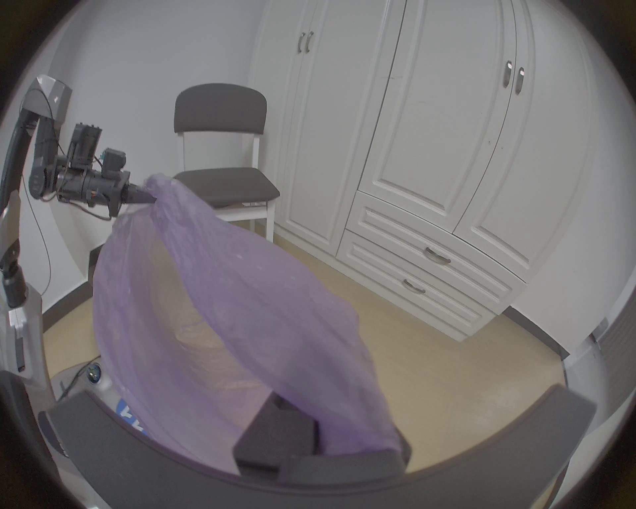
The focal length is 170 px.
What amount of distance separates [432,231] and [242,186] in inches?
26.45

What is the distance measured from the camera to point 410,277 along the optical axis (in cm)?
68.9

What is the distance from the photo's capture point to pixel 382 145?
0.526 m

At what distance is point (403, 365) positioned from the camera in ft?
1.857

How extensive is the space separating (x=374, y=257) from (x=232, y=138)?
1232 mm

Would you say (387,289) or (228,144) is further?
(228,144)

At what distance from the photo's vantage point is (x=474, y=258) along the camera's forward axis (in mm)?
493

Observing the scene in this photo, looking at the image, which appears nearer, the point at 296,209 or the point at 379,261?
the point at 379,261

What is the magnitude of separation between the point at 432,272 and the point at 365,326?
35.7 centimetres

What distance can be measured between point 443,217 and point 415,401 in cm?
67.0

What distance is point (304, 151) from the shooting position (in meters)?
0.709

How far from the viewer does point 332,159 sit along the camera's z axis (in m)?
0.657

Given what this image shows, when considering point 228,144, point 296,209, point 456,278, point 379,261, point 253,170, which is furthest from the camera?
point 228,144

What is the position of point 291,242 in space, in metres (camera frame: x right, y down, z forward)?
(-0.163, -0.079, 1.045)

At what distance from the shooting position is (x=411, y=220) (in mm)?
587

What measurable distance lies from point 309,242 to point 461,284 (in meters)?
0.763

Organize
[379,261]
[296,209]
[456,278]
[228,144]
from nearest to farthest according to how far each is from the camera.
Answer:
1. [456,278]
2. [379,261]
3. [296,209]
4. [228,144]

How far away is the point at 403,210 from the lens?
58.9 cm

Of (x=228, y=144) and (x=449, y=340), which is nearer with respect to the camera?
(x=449, y=340)

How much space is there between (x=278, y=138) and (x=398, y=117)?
0.570 m

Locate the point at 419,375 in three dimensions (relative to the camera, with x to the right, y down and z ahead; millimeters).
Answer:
(401, 474, 534)

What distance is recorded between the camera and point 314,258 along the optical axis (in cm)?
97.5

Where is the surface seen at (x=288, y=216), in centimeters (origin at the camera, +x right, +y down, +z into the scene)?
(-16.8, -22.1, 94.8)
